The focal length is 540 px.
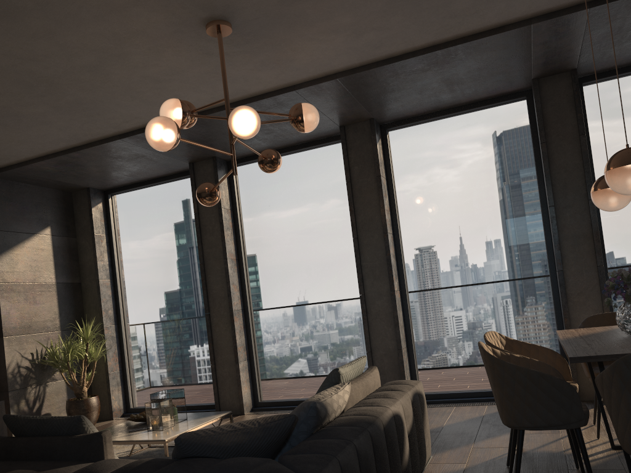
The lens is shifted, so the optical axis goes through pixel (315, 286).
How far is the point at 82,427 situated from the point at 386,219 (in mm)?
3827

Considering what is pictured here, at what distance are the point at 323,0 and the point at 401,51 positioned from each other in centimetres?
105

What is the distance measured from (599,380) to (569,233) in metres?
3.07

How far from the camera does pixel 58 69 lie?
3943 millimetres

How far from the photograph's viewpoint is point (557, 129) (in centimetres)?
502

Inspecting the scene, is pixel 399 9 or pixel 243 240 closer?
pixel 399 9

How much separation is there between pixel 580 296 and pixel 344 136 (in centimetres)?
281

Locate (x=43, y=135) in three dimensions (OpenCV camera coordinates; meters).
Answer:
(-2.59, -1.44, 5.19)

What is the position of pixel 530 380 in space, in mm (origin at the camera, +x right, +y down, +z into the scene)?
(1074, 472, 2714)

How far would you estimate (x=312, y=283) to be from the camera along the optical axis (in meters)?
6.22

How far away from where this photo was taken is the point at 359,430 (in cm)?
238

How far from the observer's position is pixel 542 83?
5062mm

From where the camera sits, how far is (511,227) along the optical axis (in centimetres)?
543

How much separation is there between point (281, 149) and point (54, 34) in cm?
310

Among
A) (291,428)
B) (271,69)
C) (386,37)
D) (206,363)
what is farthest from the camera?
(206,363)

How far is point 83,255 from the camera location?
7123 mm

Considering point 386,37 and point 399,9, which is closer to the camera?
point 399,9

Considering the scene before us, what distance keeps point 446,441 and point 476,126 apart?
3208 mm

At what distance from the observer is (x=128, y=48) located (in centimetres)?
375

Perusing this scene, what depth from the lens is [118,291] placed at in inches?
284

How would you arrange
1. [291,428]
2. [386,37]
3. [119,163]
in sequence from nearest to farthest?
[291,428]
[386,37]
[119,163]

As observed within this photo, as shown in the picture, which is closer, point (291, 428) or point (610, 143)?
point (291, 428)

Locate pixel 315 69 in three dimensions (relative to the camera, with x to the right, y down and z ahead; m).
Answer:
(0.00, -1.77, 4.43)
